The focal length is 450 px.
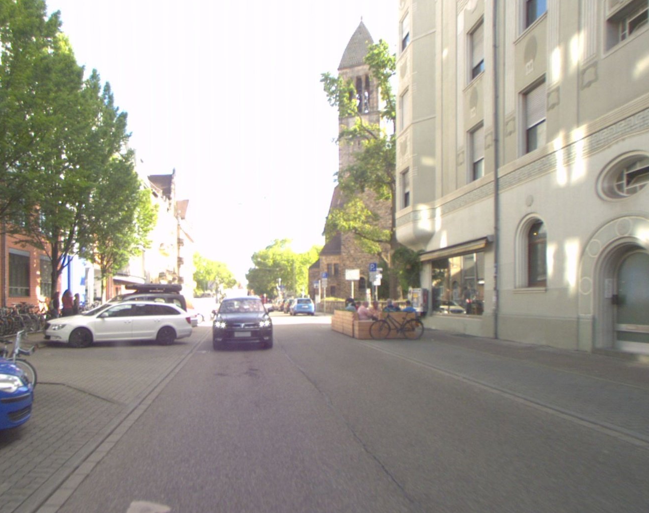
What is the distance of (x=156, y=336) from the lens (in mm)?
13817

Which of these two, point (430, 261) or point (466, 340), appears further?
point (430, 261)

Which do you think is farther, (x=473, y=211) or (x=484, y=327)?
(x=473, y=211)

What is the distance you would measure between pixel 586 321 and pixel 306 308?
26.2 meters

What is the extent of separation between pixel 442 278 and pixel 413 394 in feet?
45.0

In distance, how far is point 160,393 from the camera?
7.61 meters

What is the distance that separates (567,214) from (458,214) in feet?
18.9

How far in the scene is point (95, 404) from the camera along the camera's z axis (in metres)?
6.37

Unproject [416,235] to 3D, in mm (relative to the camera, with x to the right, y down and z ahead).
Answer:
(3627, -804, 20991)

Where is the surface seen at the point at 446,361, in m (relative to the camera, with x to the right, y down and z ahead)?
(2.77, 2.58, 11.57)

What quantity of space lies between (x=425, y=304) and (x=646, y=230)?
34.4ft

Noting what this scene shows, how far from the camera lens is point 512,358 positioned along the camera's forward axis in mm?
12317

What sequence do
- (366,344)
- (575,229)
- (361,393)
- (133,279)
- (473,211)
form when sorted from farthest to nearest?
1. (133,279)
2. (473,211)
3. (366,344)
4. (575,229)
5. (361,393)

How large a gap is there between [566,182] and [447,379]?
6764 millimetres

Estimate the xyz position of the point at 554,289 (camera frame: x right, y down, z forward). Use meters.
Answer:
(5.73, 0.96, 13.35)

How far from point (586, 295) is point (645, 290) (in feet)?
4.01

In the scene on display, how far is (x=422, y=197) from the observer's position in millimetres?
20970

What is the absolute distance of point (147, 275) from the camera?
5440cm

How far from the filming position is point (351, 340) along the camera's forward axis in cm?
1687

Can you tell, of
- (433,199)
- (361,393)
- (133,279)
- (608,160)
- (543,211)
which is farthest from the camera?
(133,279)

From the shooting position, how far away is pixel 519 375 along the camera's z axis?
9.73 metres

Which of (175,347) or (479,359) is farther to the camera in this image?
(175,347)

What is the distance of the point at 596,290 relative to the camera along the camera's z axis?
472 inches
